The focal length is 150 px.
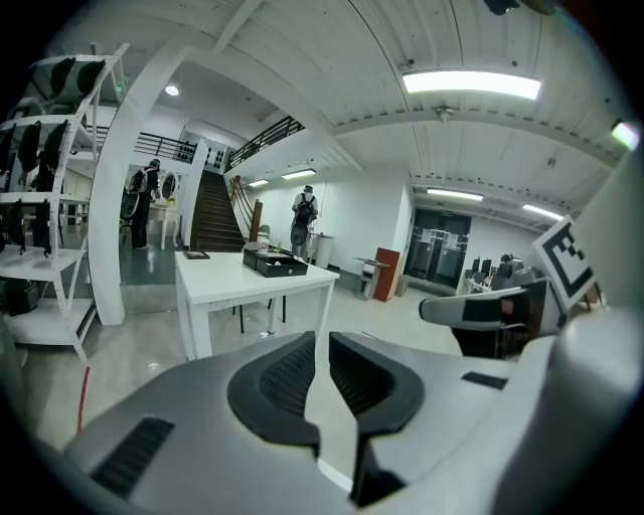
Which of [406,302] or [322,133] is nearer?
[322,133]

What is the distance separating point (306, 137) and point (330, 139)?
67.4 centimetres

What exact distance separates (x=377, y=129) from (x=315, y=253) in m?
2.76

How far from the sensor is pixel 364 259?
3.13 metres

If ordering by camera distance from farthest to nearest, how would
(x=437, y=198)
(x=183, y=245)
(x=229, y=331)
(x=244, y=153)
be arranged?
(x=244, y=153), (x=437, y=198), (x=183, y=245), (x=229, y=331)

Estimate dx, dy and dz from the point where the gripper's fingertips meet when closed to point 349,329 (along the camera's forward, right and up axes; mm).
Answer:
(1594, 329, -807)

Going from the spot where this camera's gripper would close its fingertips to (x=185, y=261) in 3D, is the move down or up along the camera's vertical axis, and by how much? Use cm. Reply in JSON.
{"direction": "up", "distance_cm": 3.7}

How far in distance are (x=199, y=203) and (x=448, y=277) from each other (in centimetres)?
704.4

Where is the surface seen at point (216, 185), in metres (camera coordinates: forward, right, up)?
(4.465, -3.692, 2.552)

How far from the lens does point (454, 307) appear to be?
0.10 metres

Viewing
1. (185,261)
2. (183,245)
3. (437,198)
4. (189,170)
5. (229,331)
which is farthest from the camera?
(437,198)

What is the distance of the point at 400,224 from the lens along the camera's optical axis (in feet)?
10.12

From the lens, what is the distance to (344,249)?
344.7 cm

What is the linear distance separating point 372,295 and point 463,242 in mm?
3832

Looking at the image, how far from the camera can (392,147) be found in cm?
234.3

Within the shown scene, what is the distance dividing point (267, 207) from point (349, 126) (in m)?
3.79

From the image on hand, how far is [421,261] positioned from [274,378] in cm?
562.2

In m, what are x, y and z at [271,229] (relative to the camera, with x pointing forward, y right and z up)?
(4.811, -1.648, 0.914)

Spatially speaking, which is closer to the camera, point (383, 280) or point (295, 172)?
point (383, 280)

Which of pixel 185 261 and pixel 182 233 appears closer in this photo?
pixel 185 261

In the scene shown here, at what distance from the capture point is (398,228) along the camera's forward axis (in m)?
2.98

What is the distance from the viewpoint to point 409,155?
242.6 centimetres

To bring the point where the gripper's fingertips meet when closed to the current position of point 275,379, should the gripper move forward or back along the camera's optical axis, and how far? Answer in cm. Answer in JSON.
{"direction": "back", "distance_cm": 4.8}

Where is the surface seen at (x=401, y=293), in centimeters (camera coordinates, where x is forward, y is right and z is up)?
(339.8, 195.6, -86.7)

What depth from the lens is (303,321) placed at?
1718 mm

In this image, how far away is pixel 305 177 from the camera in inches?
162.66

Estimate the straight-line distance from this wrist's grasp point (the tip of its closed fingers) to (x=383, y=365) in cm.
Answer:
5.5
